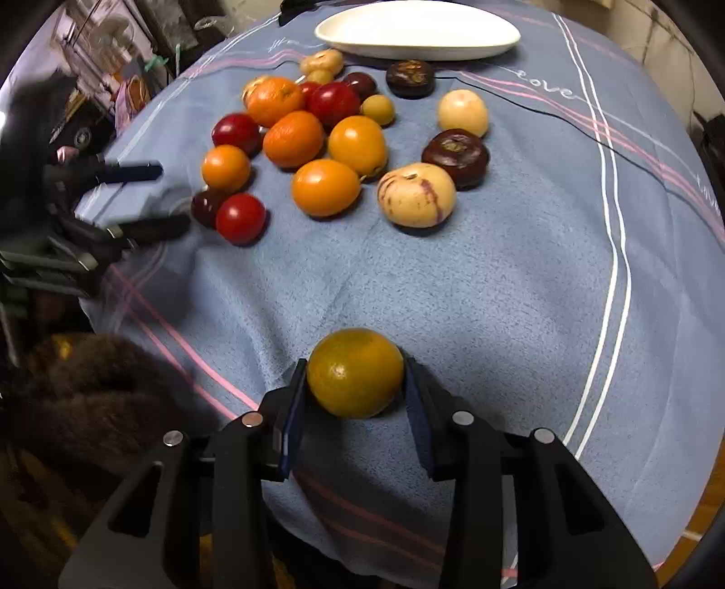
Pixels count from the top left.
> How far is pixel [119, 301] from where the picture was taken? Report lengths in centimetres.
16.8 centimetres
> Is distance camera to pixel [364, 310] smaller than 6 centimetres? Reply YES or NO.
NO
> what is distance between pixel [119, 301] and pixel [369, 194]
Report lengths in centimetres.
21.6 centimetres
